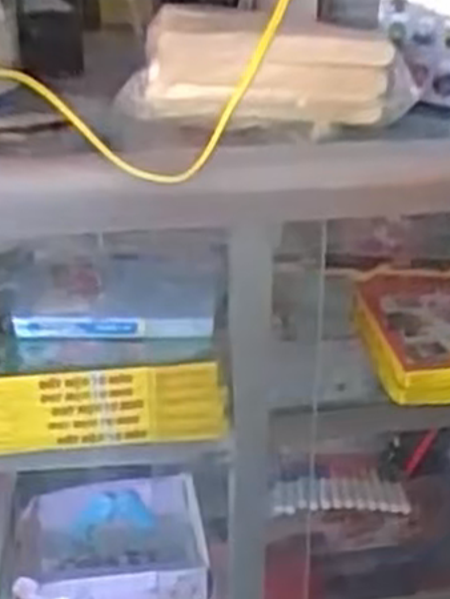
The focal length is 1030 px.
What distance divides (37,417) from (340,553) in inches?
20.03

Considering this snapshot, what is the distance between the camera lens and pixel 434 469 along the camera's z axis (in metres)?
1.054

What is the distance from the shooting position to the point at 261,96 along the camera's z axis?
25.29 inches

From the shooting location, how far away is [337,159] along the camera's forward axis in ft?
2.097

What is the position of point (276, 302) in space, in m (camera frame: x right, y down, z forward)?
(0.044, 0.003, 0.882)

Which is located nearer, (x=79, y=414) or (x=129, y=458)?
(x=79, y=414)

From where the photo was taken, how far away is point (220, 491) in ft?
3.326

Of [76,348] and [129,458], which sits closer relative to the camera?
[76,348]

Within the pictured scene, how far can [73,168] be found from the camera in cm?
59.8

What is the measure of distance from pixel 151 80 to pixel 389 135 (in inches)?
6.02

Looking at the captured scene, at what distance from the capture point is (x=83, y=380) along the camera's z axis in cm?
68.5

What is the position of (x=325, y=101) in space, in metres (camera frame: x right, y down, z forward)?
(0.062, -0.120, 0.642)

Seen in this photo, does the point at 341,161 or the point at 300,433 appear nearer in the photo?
the point at 341,161

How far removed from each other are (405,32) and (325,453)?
0.444 metres

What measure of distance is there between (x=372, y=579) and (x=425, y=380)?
0.429 meters

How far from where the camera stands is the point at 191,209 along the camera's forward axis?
62.2cm

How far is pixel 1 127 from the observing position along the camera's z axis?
632mm

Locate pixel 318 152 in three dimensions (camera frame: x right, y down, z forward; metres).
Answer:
(0.058, -0.089, 0.639)

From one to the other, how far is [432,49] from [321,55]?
0.369 ft

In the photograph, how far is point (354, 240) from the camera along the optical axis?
0.862 meters

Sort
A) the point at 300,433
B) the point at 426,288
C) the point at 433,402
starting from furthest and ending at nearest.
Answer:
the point at 300,433 > the point at 426,288 > the point at 433,402

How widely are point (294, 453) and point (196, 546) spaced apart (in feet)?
0.436

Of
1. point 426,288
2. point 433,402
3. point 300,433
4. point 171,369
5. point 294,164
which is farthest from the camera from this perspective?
point 300,433
